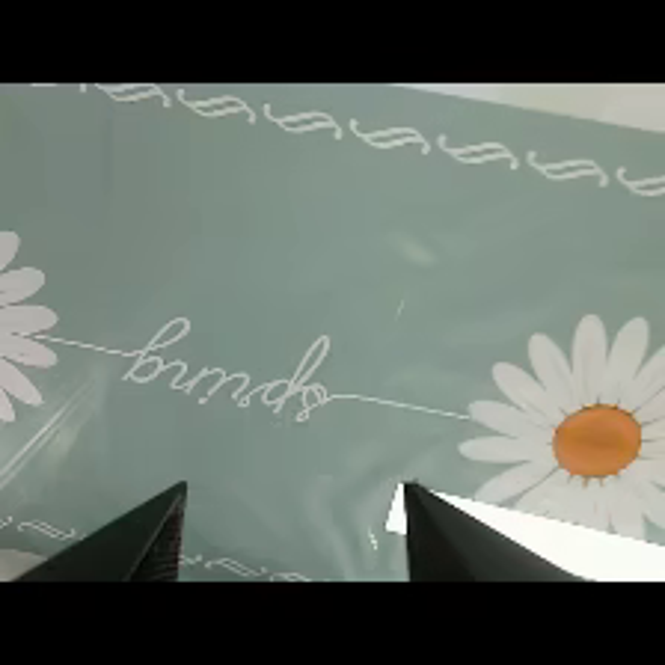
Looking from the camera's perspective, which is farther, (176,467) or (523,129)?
(176,467)

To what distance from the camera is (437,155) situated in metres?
0.272

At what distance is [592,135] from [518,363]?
9.7 centimetres

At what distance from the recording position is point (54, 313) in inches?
12.54

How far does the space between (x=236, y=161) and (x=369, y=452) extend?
14.8cm

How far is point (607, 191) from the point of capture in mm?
270

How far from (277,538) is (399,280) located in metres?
0.152

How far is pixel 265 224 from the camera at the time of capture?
0.291m

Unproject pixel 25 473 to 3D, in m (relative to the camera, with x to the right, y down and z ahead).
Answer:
(-0.138, 0.054, 0.358)

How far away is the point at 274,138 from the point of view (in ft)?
0.908

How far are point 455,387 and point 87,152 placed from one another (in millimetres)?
190

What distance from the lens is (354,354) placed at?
1.014ft

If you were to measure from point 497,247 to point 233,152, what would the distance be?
116 mm

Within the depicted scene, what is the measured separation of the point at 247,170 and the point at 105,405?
13.5 cm

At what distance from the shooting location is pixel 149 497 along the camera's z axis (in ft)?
1.165

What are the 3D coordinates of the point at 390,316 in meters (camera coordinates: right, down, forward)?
(0.045, -0.024, 0.300)

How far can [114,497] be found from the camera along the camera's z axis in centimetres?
35.8

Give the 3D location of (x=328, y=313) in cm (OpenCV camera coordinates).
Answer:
(1.8, -2.6, 30.3)

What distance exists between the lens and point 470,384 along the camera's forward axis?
1.011ft
